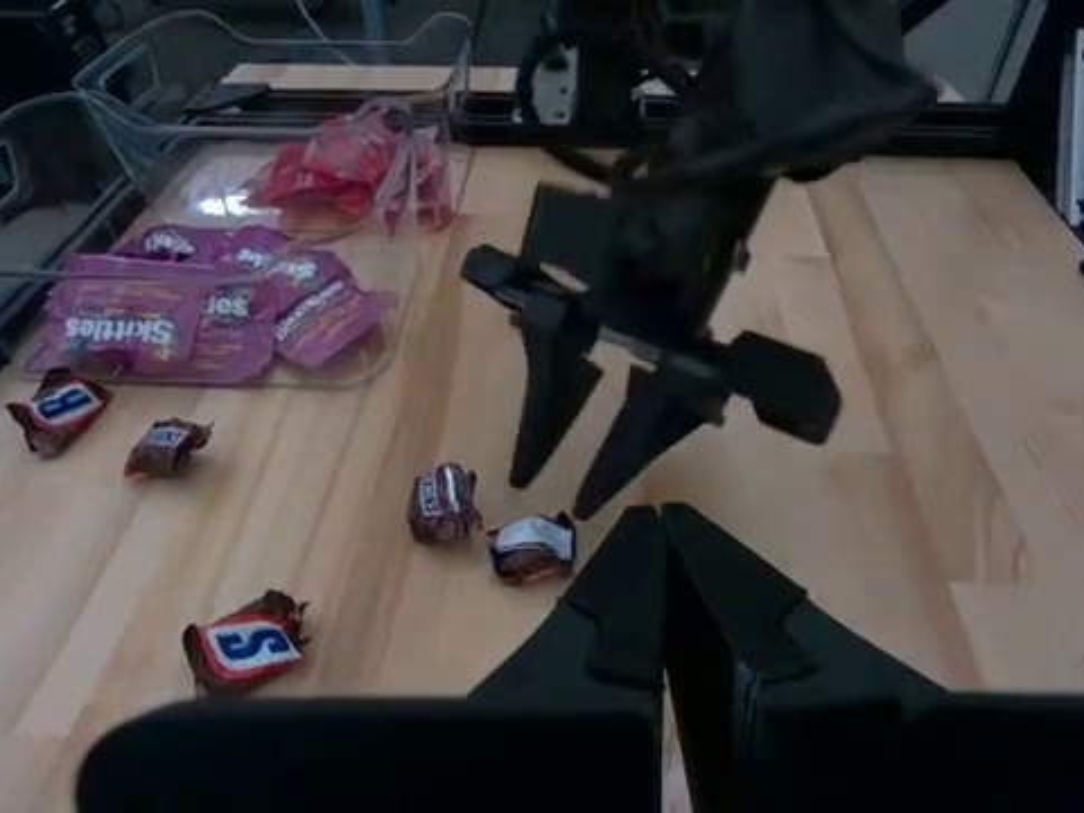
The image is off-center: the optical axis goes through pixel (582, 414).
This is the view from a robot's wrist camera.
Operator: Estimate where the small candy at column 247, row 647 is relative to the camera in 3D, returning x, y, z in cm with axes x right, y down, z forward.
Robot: (-13.5, 9.5, 29.4)
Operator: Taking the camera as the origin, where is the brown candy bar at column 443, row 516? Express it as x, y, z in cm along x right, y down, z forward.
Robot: (-6.4, 4.8, 34.0)
